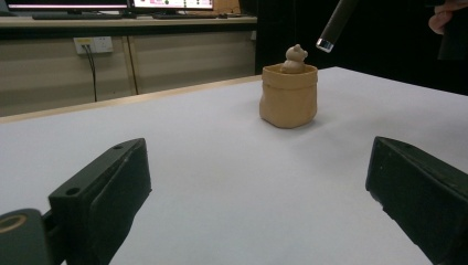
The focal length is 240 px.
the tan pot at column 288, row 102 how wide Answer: 0.074 metres.
